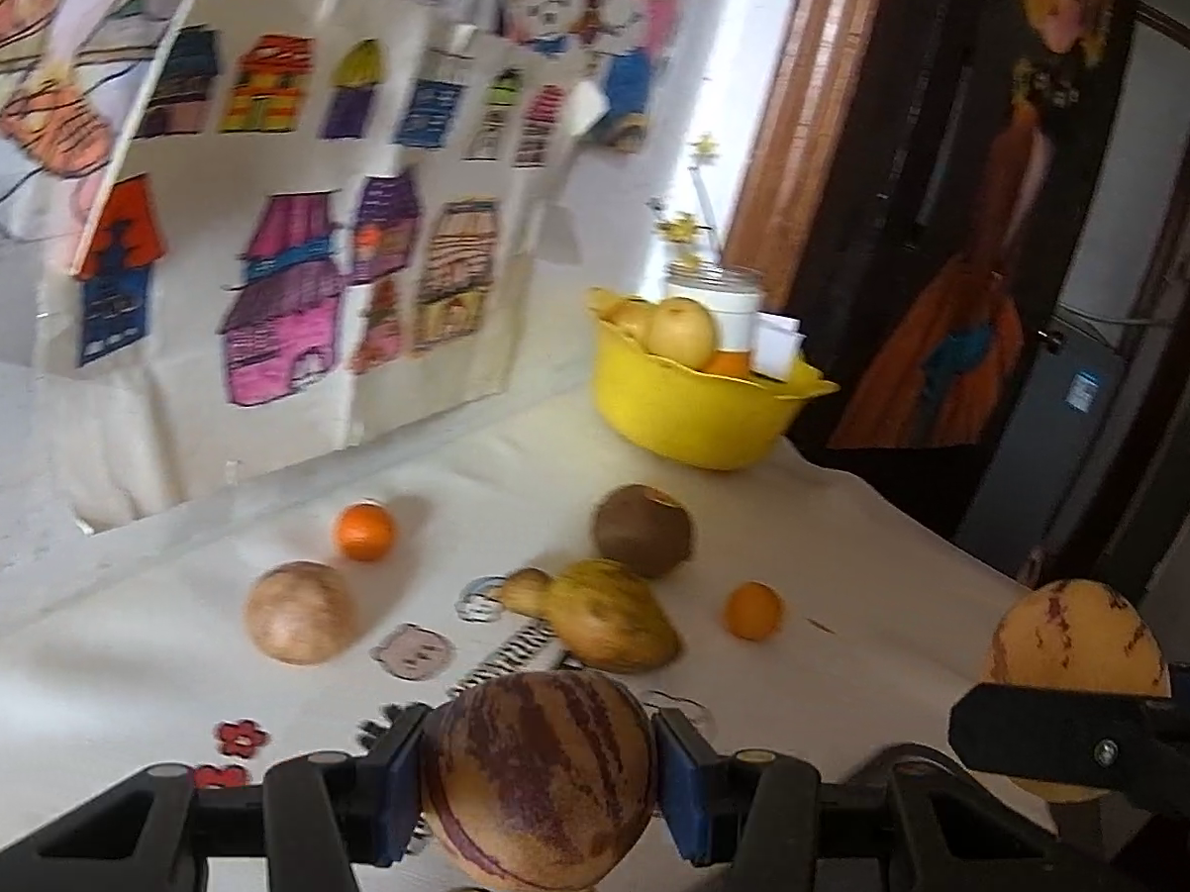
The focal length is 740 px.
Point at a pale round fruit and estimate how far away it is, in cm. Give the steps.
Location: (300, 613)
Endpoints: (276, 567), (324, 662)
Span in the image = √((324 - 276)² + (662 - 567)²) = 106 px
Actual span ≈ 4.7 cm
Depth = focal length × actual span / span in the image = 740 × 4.7 / 106 = 32.8 cm
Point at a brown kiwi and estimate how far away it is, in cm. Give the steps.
Location: (644, 532)
Endpoints: (596, 507), (692, 554)
Span in the image = √((692 - 596)² + (554 - 507)²) = 107 px
Actual span ≈ 6.6 cm
Depth = focal length × actual span / span in the image = 740 × 6.6 / 107 = 45.6 cm
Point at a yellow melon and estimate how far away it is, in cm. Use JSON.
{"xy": [1080, 645], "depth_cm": 12.4}
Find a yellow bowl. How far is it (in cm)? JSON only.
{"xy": [684, 418], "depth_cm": 55.1}
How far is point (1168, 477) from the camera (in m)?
1.655
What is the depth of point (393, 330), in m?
0.422
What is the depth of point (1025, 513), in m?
1.727
